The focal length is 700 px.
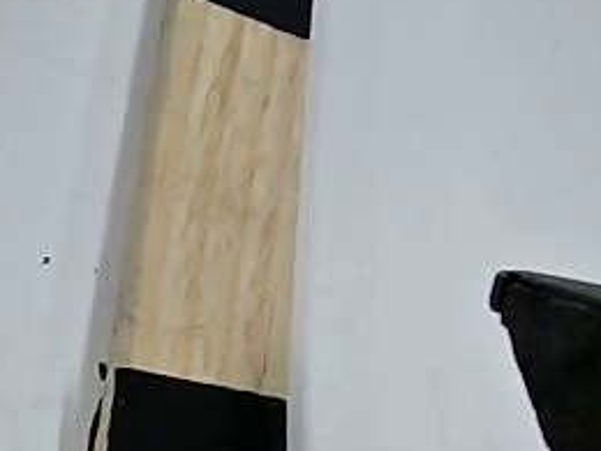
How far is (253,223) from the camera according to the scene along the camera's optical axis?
121mm

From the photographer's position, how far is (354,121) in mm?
151

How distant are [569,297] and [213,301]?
0.050m

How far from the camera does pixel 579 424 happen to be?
0.285 feet

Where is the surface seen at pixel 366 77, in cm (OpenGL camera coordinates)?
(1.3, 3.1, -15.6)

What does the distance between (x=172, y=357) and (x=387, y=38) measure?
0.092 meters

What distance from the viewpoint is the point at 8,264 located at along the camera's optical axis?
0.358ft

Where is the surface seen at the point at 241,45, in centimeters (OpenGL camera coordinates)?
(-1.1, 3.4, -13.2)

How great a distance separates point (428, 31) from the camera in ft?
0.559

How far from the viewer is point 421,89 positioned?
164 mm

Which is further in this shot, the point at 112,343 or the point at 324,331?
the point at 324,331

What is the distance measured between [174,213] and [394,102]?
0.210 ft

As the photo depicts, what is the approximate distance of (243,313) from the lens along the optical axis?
11.4 centimetres

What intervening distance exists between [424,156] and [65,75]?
0.077m

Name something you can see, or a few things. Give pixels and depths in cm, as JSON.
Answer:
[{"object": "short crossbar", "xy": [218, 146], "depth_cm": 12.3}]

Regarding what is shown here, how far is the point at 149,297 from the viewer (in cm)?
10.7
